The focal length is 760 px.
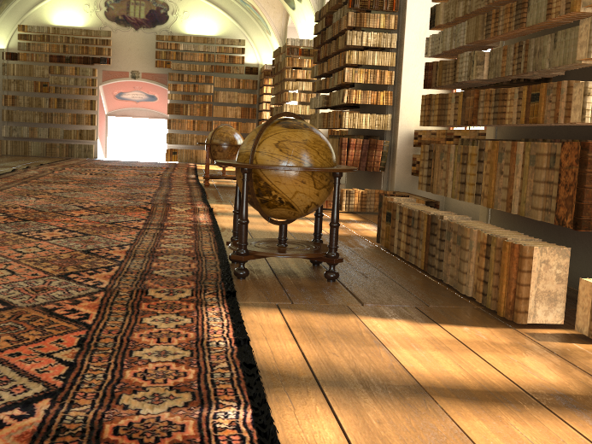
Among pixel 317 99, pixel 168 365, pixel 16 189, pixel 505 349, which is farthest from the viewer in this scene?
pixel 317 99

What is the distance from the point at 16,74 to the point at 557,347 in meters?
26.9

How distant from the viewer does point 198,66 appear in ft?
94.8

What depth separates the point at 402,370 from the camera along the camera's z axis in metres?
4.10

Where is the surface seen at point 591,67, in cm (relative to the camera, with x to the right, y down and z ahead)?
(257, -135, 666)

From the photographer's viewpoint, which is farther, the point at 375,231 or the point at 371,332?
the point at 375,231

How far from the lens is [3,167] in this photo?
2036 cm

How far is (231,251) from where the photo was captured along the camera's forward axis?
791 centimetres

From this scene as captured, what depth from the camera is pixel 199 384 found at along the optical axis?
3611 mm

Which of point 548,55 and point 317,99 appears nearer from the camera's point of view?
point 548,55

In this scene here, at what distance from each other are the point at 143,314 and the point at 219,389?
1.50 metres

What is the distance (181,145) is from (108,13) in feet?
18.8

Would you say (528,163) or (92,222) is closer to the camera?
(528,163)

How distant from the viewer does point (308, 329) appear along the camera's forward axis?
16.0ft

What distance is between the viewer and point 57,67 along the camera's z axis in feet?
92.3

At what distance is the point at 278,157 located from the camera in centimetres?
635

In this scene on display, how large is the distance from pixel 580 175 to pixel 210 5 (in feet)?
86.3

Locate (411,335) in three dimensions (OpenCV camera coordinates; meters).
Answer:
(0.74, 0.73, 4.89)

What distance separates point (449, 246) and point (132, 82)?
82.1 feet

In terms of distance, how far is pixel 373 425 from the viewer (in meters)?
3.28

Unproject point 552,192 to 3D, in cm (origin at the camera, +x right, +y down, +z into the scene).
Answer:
(185, -21, 550)

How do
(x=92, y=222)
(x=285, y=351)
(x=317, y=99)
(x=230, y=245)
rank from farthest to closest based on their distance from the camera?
(x=317, y=99) → (x=92, y=222) → (x=230, y=245) → (x=285, y=351)

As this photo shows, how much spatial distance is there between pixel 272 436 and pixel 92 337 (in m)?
1.65
